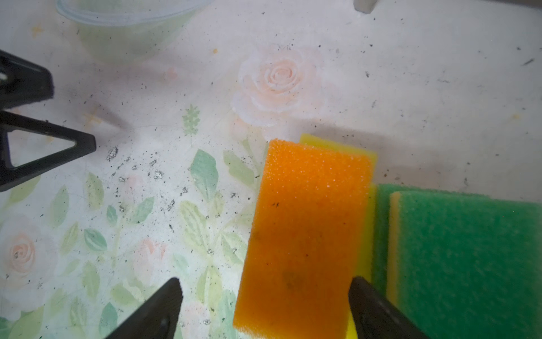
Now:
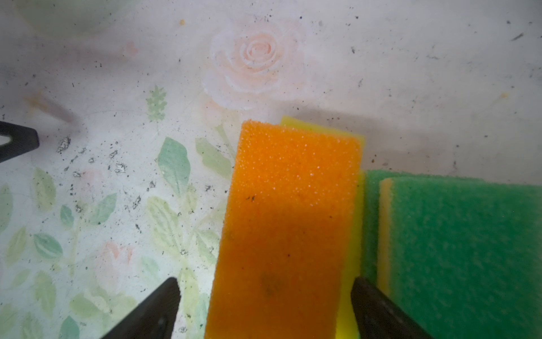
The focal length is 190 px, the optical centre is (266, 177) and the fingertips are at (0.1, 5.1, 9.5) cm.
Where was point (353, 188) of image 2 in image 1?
[364, 199]
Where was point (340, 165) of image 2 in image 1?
[353, 179]
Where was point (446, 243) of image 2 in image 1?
[449, 251]
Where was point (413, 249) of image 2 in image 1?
[419, 254]
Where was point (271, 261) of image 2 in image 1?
[292, 259]
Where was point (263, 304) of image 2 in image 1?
[284, 296]
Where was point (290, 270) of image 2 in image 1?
[308, 268]
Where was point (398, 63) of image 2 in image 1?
[410, 86]
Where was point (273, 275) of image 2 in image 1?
[293, 271]
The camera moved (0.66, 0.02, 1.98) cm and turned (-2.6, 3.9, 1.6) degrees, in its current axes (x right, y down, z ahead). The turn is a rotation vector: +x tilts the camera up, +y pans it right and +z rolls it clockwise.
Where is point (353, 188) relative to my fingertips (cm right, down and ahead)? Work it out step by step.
In image 1: (364, 199)
Lens distortion: small
Corrected for the turn = (364, 199) rotated by (2.6, -3.9, -1.6) degrees = (348, 187)
Parallax in x = 348 - 353 = -5 px, too small to triangulate
Estimated depth ~ 9.9 cm
Right of the camera = (x - centre x) * depth / focal length = (353 - 266) * 9.9 / 190 = 4.5 cm
Down from the camera = (y - centre y) * depth / focal length = (188 - 177) * 9.9 / 190 = 0.6 cm
From the fingertips = (right, down, depth) - fingertips = (4.5, 0.6, 9.9) - (0.1, 5.1, 9.5) = (4.4, -4.5, 0.4) cm
If I closed now, would that point be between the fingertips? no
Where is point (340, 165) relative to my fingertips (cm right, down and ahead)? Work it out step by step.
In image 1: (353, 179)
Lens distortion: small
Corrected for the turn = (353, 179) rotated by (2.6, -3.9, -1.6) degrees = (338, 168)
Parallax in y = 168 - 165 = 3 px, too small to triangulate
Estimated depth ~ 10.0 cm
Right of the camera = (x - centre x) * depth / focal length = (340 - 266) * 10.0 / 190 = 3.9 cm
Down from the camera = (y - centre y) * depth / focal length = (165 - 177) * 10.0 / 190 = -0.6 cm
From the fingertips = (right, down, depth) - fingertips = (3.9, -0.6, 10.0) - (0.1, 5.1, 9.5) = (3.8, -5.7, 0.5) cm
If I closed now, would that point be between the fingertips? no
